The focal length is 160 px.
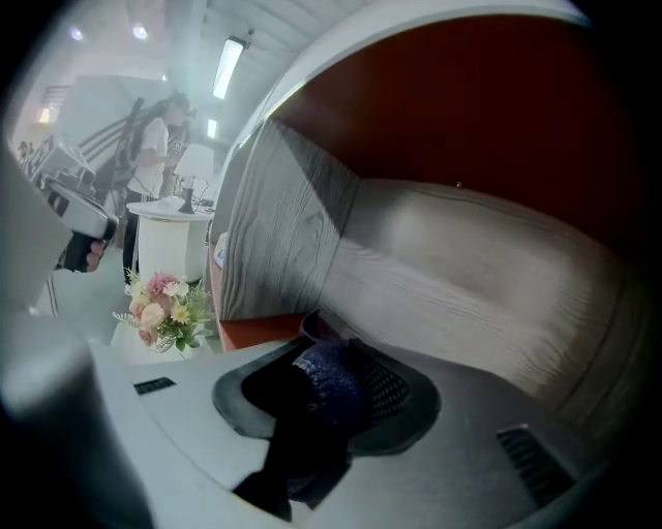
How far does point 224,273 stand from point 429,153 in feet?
0.65

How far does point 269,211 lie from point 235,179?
30.8 cm

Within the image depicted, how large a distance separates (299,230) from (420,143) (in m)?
0.14

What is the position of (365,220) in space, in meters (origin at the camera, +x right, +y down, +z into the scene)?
(0.043, -0.052, 0.188)

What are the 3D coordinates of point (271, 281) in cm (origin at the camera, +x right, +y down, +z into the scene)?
(-6.7, 2.1, 16.8)

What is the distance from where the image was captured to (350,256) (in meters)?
0.20

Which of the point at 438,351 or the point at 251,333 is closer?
the point at 438,351

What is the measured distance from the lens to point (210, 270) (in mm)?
231

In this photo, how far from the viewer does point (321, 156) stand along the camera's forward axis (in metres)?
0.15

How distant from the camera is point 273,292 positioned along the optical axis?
17.5 cm

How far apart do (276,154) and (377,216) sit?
0.411ft

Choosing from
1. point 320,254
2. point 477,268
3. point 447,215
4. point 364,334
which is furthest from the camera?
point 320,254

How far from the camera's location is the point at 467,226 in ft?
0.36

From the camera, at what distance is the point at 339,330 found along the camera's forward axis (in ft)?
0.65

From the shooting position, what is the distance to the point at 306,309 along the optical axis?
225 mm

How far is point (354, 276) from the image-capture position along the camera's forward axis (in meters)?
0.19

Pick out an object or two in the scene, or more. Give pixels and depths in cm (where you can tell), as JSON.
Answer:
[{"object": "grey wood back panel", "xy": [465, 278], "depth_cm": 10.8}, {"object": "red shelf board", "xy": [257, 331], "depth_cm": 15.3}, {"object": "upright divider", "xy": [286, 228], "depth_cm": 15.5}, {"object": "bunched dark blue cloth", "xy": [329, 385]}]

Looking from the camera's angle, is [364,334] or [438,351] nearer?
[438,351]
